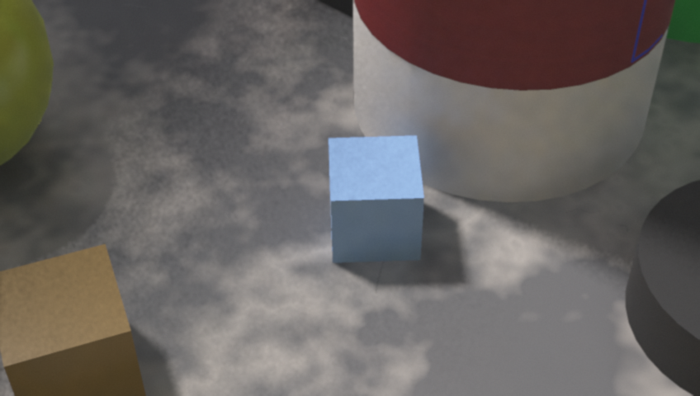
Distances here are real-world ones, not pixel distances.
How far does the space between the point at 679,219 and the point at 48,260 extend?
0.15 metres

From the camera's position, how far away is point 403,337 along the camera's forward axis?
0.913 feet

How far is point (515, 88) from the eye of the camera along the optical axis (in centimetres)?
28.2

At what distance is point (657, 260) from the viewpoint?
0.887 ft

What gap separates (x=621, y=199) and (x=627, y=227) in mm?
11

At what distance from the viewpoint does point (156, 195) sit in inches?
12.35

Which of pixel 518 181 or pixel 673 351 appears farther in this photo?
pixel 518 181

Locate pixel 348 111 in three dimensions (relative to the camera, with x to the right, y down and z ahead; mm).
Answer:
(0, -26, 339)

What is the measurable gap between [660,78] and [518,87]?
86 millimetres

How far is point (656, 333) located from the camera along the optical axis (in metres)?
0.27

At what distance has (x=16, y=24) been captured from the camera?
0.29 m

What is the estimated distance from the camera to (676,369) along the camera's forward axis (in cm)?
26.5

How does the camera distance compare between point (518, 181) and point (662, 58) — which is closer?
point (518, 181)

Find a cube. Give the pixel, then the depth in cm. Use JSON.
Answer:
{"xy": [376, 199], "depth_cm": 28.0}

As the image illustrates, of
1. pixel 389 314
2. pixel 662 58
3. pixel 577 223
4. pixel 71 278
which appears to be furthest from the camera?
pixel 662 58

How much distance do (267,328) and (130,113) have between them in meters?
0.09

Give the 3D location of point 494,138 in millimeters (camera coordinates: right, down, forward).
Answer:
(38, -16, 295)

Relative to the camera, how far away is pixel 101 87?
0.35 m
